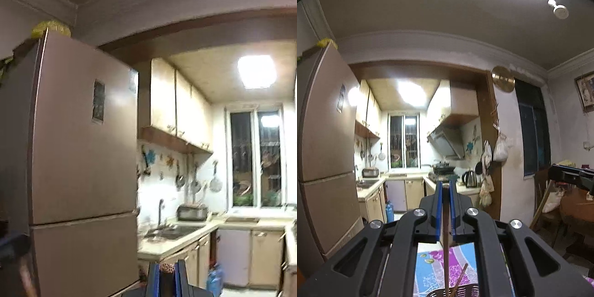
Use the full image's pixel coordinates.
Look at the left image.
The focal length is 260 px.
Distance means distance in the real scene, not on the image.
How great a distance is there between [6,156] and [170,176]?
7.583 feet

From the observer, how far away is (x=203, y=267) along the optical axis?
2.26 m

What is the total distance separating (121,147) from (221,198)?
2434 millimetres

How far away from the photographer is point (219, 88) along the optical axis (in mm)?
2928

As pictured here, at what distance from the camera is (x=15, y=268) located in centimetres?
81.1

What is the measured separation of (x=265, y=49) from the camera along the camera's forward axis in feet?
6.33

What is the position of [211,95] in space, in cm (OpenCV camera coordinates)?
(76.8, -67.8, 315.9)

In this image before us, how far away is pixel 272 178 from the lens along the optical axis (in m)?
3.10

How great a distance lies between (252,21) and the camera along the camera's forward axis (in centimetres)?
118.4

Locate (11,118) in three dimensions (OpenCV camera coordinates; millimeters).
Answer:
(-534, -137, 920)

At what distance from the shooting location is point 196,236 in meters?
2.13

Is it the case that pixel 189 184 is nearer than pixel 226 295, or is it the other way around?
pixel 226 295

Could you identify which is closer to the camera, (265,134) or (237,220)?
(237,220)

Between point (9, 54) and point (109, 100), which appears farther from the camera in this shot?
point (9, 54)

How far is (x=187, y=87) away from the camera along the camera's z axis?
8.672 feet

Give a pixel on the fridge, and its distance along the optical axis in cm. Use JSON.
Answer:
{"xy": [65, 183], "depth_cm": 87.3}

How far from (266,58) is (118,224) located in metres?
1.94

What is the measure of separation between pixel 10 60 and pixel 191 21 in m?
0.95
